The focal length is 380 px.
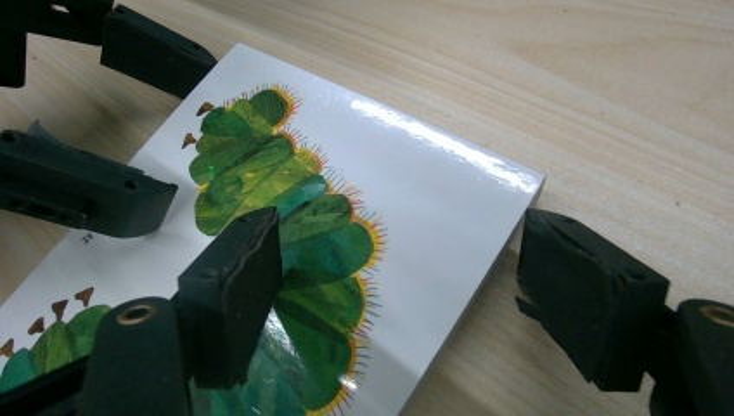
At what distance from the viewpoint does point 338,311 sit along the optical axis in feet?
0.317

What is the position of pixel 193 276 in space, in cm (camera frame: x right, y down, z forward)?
(-2.8, 1.1, 6.2)

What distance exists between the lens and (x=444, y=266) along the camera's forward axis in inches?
3.79

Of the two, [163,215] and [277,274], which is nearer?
[277,274]

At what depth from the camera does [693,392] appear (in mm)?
49

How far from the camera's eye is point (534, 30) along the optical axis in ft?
0.460

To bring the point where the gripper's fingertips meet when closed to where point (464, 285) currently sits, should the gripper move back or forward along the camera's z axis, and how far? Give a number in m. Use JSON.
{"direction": "back", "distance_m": 0.020}

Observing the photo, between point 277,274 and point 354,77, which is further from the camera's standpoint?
point 354,77

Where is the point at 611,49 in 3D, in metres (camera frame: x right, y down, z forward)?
(0.086, -0.055, 0.129)

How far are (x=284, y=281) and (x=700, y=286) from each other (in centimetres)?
10.5

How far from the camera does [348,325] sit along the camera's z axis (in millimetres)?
95

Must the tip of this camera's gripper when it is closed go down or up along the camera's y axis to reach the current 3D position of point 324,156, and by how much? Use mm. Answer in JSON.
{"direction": "up", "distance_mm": 24}

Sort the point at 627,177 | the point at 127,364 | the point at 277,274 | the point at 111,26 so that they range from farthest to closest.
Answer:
1. the point at 111,26
2. the point at 627,177
3. the point at 277,274
4. the point at 127,364

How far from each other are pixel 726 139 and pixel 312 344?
0.130 metres

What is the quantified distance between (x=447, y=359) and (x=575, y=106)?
0.298 feet

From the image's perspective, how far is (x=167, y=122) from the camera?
0.141 meters

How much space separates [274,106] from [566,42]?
10.8 cm

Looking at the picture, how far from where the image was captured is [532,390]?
9.3cm

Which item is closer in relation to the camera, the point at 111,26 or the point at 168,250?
the point at 168,250

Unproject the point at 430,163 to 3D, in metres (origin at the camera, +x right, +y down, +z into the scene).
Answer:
(0.019, -0.013, 0.109)

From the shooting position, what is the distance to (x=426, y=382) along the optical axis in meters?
0.099

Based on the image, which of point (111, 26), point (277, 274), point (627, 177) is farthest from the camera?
point (111, 26)

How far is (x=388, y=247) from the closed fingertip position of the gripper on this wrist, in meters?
0.012

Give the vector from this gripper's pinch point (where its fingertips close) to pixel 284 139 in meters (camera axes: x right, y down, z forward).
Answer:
(-0.036, -0.031, 0.012)

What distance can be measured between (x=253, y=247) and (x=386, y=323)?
3.9 centimetres

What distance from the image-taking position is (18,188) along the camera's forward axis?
0.308 ft

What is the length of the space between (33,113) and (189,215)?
0.141 meters
